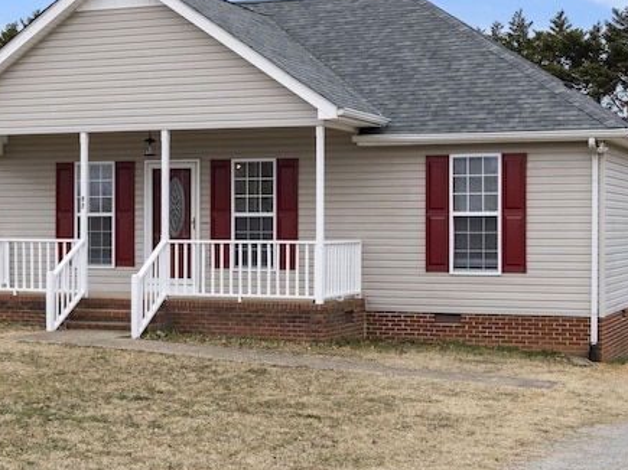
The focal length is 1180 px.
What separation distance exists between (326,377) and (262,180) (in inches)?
223

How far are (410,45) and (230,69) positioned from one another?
160 inches

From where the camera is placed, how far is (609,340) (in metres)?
17.1

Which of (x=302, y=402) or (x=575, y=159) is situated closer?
(x=302, y=402)

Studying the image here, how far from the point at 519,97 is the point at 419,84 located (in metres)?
1.75

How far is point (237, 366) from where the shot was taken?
45.7ft

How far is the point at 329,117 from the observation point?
16.0 meters

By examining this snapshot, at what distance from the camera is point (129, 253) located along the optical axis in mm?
19134

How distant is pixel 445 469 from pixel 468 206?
28.2 feet

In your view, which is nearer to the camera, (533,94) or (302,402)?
(302,402)

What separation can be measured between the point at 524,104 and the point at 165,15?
5.41 metres

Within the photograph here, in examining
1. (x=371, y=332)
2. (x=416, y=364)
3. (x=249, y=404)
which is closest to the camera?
(x=249, y=404)

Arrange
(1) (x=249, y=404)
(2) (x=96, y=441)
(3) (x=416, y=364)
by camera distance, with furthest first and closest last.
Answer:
1. (3) (x=416, y=364)
2. (1) (x=249, y=404)
3. (2) (x=96, y=441)

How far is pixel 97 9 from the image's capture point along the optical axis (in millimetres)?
17559

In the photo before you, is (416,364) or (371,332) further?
(371,332)

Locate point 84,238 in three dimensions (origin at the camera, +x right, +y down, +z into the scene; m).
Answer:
(-3.51, 0.06, 17.87)

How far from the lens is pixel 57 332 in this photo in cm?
1678

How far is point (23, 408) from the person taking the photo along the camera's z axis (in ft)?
35.5

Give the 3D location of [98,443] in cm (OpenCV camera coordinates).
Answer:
(-173, 168, 946)

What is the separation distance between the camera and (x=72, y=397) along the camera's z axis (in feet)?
37.9

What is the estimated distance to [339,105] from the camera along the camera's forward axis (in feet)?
53.1

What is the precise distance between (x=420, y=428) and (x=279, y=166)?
829cm

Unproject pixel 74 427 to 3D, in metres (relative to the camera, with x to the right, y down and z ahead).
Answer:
(-2.06, 1.65, 10.05)
